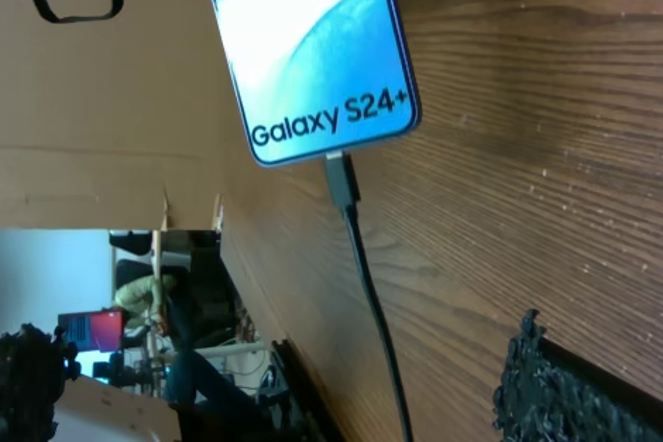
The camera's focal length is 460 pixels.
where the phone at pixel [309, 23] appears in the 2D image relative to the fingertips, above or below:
above
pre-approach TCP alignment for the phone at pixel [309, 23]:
0.01 m right, 0.05 m up
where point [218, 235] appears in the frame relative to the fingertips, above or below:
above
